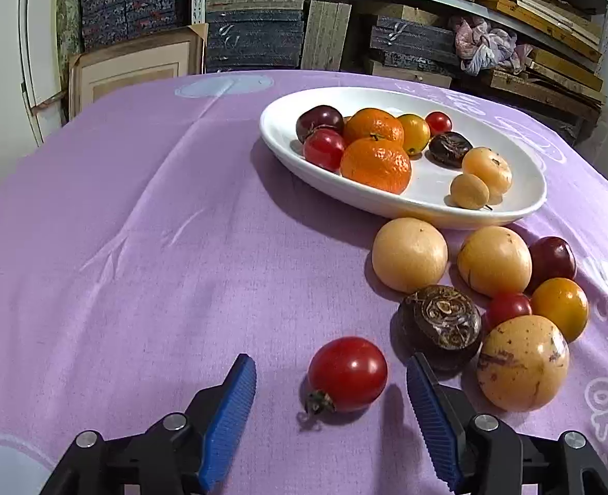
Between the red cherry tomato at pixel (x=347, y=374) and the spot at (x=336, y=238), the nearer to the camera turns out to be the red cherry tomato at pixel (x=347, y=374).
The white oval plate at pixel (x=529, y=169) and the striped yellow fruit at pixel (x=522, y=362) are 223 mm apart.
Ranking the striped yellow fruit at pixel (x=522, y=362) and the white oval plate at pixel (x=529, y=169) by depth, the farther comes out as the white oval plate.
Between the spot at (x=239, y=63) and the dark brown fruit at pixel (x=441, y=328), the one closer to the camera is the dark brown fruit at pixel (x=441, y=328).
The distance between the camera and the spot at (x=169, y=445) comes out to 61 mm.
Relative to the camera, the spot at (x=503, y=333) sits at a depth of 114 mm.
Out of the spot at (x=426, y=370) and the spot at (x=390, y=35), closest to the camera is the spot at (x=426, y=370).
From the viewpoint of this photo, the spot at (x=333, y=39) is 1110 mm away.
